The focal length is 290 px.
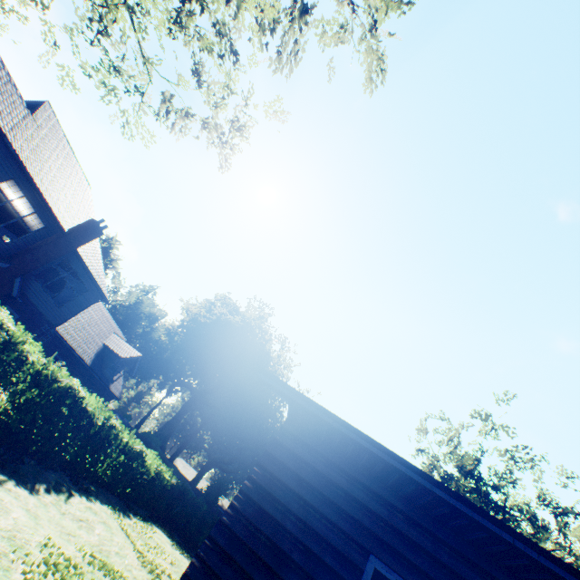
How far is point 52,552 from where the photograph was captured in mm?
6191

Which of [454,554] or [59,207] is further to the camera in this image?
[59,207]

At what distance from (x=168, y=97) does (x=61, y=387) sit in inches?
431

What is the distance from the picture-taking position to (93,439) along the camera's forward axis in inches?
500

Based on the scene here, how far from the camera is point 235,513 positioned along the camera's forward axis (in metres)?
4.48

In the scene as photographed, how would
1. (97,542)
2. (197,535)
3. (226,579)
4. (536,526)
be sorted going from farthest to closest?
(536,526) > (197,535) > (97,542) > (226,579)

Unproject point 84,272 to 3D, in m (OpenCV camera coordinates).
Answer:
(-13.46, -1.16, 19.02)

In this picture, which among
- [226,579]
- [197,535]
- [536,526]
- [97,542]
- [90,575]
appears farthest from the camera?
[536,526]

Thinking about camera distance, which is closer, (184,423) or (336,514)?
(336,514)

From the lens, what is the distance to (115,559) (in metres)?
8.74

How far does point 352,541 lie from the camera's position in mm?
4281

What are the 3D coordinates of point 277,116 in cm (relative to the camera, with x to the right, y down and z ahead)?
(-39, -555, 927)

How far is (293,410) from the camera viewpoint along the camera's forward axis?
17.0 feet

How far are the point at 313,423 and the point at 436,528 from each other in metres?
2.33

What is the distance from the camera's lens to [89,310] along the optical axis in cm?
2367

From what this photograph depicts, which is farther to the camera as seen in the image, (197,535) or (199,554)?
(197,535)

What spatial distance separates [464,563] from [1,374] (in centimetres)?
1168

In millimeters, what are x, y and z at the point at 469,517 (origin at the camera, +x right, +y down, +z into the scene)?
(2212, 2792, 3566)

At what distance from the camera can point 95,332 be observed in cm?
2402

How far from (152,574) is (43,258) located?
1586cm

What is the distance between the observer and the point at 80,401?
11.1m

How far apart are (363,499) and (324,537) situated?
81 cm

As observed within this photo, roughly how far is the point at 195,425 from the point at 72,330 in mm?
47842
